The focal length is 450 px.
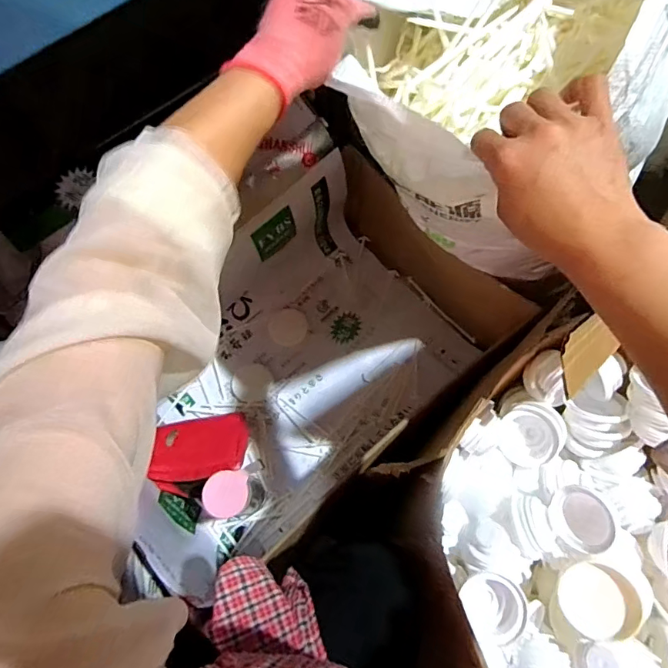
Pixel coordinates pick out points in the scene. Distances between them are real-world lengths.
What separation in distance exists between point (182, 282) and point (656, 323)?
0.946 ft

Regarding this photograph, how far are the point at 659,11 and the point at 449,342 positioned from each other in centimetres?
67.4

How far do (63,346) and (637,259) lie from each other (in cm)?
31.6

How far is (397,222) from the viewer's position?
0.961m

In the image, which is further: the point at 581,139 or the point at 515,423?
the point at 515,423

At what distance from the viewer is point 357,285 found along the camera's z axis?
3.200ft

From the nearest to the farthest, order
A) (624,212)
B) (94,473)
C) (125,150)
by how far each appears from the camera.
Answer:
(94,473) < (624,212) < (125,150)

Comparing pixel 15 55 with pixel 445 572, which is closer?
pixel 15 55

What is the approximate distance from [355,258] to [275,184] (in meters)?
0.274

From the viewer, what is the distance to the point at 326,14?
1.231 feet

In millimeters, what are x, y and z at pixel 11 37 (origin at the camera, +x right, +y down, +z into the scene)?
(-193, -177, 272)

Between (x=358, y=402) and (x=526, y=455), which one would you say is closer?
(x=526, y=455)

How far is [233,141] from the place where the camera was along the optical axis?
1.159 ft

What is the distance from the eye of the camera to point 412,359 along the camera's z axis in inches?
36.79

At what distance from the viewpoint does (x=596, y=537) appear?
20.03 inches

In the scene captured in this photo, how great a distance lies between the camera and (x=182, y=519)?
30.79 inches

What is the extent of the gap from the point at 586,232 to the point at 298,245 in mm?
703

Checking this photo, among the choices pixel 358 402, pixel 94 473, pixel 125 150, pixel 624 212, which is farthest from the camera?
pixel 358 402

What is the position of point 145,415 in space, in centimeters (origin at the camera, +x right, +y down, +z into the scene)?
(-11.4, 4.9, 27.4)

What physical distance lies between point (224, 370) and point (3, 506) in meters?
0.730

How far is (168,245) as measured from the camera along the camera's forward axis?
30.7 cm

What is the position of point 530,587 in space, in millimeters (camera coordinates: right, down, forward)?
(261, 336, 603)

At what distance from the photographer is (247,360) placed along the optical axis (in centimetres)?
92.7
